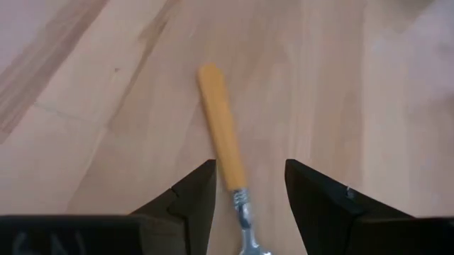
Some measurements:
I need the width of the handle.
In reality, the handle is 0.6 in wide.
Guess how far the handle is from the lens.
The camera is separated from the handle by 6.5 in.
